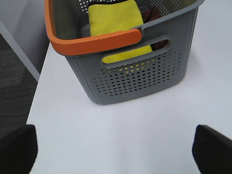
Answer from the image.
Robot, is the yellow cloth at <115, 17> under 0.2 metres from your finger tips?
Nope
